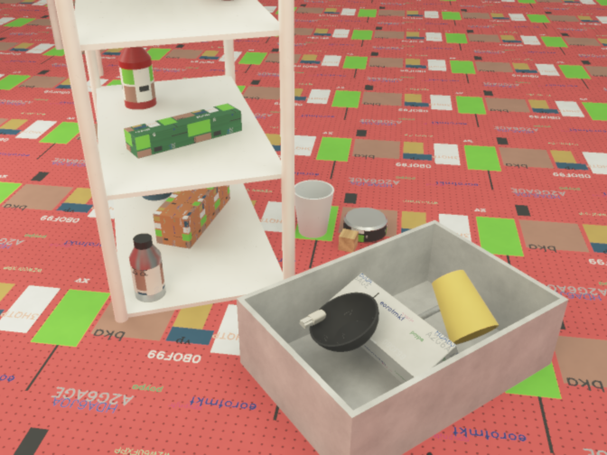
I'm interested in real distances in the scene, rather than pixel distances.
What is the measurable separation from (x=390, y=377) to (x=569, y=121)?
1.144 m

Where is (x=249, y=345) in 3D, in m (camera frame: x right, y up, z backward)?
(-0.076, -0.166, -0.910)

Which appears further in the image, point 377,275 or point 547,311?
point 377,275

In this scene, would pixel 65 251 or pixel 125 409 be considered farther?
pixel 65 251

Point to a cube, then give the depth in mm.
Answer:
(348,240), 1206 mm

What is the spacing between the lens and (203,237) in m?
1.244

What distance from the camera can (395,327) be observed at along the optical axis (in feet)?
2.965

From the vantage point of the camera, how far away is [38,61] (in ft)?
7.299

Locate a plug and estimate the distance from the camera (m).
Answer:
(312, 319), 0.901 m

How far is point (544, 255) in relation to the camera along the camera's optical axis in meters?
1.209

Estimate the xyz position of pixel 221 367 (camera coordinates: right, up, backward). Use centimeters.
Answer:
(-12.1, -20.7, -95.3)

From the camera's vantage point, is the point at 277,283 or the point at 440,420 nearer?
the point at 440,420

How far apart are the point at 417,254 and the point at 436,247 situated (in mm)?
34

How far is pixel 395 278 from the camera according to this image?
3.541ft

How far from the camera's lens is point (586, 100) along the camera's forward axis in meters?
1.905

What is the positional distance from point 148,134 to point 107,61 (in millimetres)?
1339

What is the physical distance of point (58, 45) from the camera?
2.343 metres

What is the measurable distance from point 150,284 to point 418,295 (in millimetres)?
448

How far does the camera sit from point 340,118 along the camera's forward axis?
1784 mm

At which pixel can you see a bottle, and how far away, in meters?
[137, 78], 1.192 meters
